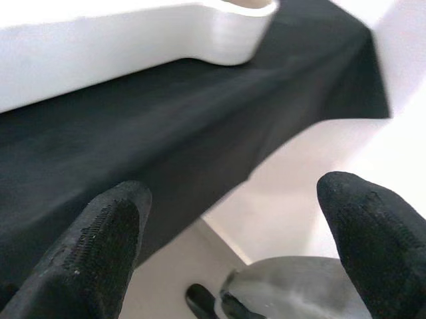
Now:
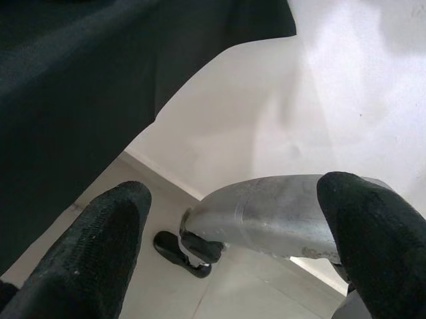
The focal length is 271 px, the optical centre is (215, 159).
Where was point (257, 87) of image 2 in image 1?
[333, 163]
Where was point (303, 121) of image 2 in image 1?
hidden
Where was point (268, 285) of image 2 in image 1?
out of view
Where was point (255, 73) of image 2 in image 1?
[334, 150]
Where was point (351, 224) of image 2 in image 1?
on the gripper
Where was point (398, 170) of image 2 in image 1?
out of view
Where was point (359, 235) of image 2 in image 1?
on the gripper
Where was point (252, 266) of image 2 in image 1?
out of view
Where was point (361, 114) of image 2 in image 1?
out of view
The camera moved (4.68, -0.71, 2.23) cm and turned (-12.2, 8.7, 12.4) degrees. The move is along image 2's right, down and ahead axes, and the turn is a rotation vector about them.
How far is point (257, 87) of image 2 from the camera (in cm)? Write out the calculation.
Match in image 1: (333, 163)
Lens distortion: small
Corrected for the turn = (333, 163) rotated by (12.2, -8.7, -12.4) degrees = (282, 85)
Disparity in x = 282 - 257 = 25 px
Pixels from centre = 282 - 215 = 67 px
Depth = (focal length × move right - pixels from centre × move ahead) / disparity = (271 × 4.68 - 67 × 2.23) / 25 = (1268.28 - 149.41) / 25 = 1118.87 / 25 = 44.8 cm
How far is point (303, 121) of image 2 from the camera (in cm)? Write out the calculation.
Match in image 1: hidden, so can't triangulate
Estimated depth ≈ 45.3 cm
